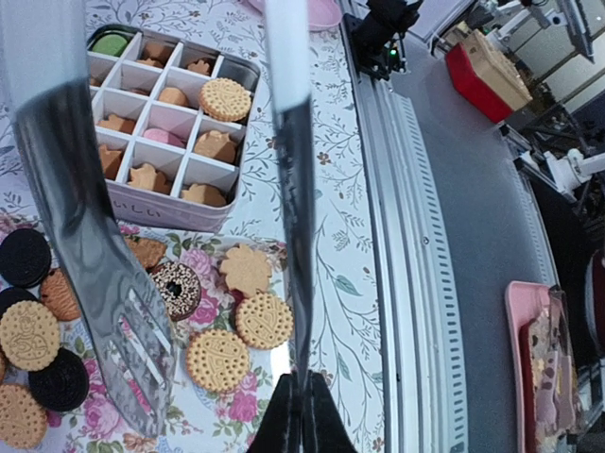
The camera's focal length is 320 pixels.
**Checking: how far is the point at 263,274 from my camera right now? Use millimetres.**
260

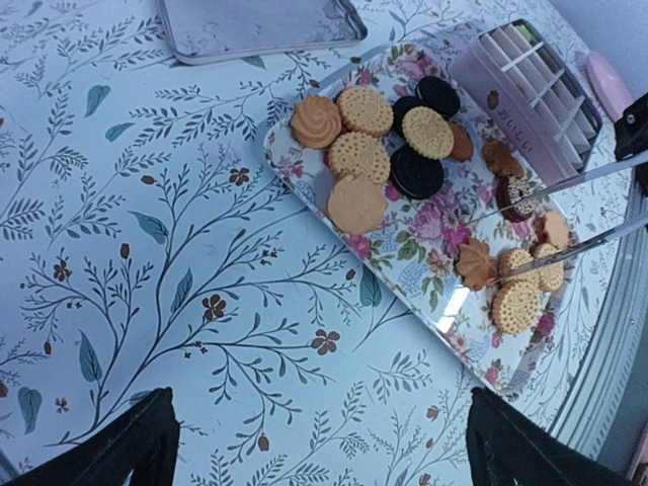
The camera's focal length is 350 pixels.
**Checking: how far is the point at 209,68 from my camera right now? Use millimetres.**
245

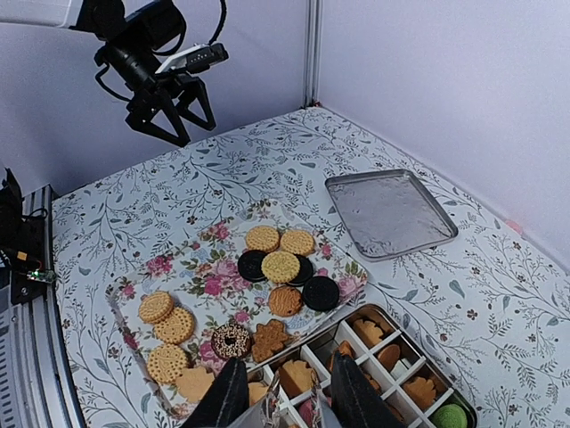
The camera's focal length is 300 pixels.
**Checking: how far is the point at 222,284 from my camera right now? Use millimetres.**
378

